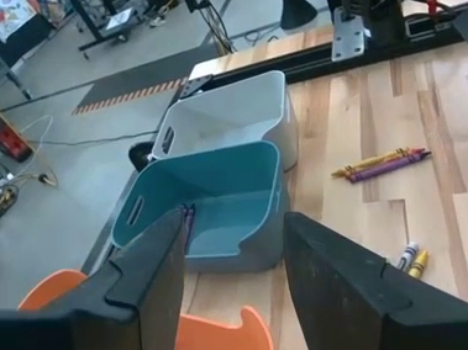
Given the purple crayon at (x=394, y=165) and the yellow crayon at (x=421, y=261), the closer one to the gripper is the yellow crayon.
Along the gripper's pointing direction, the teal bin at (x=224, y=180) lies ahead of the fingertips by 39 cm.
